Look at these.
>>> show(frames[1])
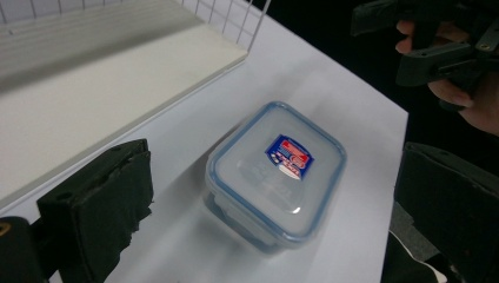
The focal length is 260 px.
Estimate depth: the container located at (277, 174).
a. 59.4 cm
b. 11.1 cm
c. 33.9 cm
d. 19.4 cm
d. 19.4 cm
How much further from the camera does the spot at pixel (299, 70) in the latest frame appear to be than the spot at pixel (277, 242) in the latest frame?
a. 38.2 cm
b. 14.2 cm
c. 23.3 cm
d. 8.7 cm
c. 23.3 cm
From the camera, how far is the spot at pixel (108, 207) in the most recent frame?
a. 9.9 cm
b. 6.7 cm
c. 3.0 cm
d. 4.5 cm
b. 6.7 cm
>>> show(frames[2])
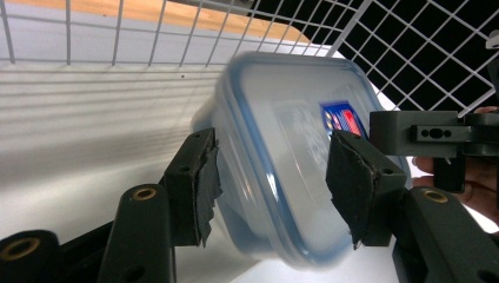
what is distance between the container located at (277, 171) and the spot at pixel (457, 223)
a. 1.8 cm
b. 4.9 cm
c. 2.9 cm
b. 4.9 cm
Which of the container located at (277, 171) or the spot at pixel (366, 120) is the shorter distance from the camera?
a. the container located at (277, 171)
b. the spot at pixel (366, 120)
a. the container located at (277, 171)
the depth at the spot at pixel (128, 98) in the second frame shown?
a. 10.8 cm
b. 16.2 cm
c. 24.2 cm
b. 16.2 cm
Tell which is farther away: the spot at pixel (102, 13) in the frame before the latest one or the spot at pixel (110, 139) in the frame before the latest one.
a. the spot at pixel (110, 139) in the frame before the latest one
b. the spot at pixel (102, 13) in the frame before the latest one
b. the spot at pixel (102, 13) in the frame before the latest one
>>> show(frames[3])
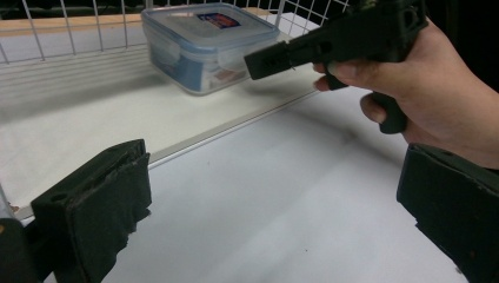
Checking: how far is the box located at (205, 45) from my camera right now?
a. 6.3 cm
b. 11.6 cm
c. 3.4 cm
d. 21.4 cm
d. 21.4 cm
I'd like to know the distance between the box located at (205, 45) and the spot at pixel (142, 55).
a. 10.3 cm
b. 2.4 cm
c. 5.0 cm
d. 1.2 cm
a. 10.3 cm
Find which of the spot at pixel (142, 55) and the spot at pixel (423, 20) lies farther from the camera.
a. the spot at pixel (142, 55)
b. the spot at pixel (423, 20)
a. the spot at pixel (142, 55)
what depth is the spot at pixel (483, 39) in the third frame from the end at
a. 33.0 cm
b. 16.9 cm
b. 16.9 cm
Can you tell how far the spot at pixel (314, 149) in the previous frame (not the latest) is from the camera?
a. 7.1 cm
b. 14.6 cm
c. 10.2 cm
c. 10.2 cm
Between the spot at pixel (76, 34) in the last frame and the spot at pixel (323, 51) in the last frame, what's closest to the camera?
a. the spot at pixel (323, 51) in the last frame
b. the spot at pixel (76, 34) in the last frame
a. the spot at pixel (323, 51) in the last frame
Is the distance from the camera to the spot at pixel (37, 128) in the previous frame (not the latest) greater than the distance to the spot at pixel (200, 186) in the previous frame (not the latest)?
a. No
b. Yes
b. Yes
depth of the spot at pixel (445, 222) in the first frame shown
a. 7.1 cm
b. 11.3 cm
a. 7.1 cm
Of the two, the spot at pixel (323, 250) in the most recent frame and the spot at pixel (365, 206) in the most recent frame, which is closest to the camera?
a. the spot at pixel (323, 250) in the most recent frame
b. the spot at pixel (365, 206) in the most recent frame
a. the spot at pixel (323, 250) in the most recent frame
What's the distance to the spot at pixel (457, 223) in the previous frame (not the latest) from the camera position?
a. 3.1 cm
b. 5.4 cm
b. 5.4 cm
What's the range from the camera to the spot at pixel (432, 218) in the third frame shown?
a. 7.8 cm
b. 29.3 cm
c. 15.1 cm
a. 7.8 cm
